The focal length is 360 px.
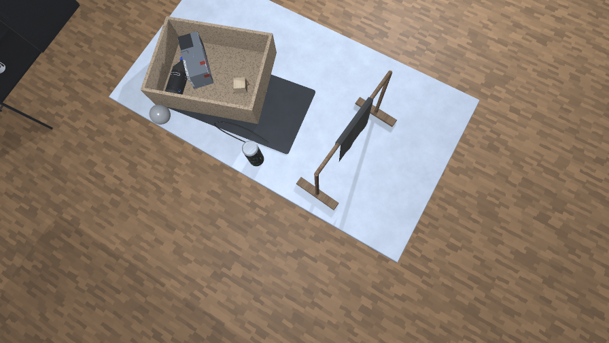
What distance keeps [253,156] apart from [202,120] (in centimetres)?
30.2

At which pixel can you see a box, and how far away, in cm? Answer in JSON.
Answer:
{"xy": [195, 60], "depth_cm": 125.5}

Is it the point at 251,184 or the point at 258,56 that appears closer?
the point at 258,56

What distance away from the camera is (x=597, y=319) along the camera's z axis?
6.154 feet

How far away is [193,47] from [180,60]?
0.337 feet

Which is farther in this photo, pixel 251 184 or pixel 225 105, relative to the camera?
pixel 251 184

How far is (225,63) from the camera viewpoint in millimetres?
1380

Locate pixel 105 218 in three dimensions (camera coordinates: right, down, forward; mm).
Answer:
(-1178, 276, 2124)

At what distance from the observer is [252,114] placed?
1235mm

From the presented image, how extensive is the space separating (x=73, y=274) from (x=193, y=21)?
164.3 centimetres

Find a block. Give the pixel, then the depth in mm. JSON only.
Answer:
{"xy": [240, 85], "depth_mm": 1307}

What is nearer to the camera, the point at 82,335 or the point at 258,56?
the point at 258,56

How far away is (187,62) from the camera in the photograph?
125.3 cm

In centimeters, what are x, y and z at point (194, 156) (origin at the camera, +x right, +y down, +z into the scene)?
(-67.2, -9.4, 219.6)

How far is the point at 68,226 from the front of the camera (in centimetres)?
212.2

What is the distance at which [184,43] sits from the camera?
128.2 centimetres

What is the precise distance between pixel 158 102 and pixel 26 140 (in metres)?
1.550

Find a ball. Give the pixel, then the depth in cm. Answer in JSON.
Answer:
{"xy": [160, 114], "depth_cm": 127.2}

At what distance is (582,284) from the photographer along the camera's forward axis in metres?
1.921

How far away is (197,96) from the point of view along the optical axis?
135.1 centimetres

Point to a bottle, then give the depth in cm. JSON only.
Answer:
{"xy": [177, 79], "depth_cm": 130.7}
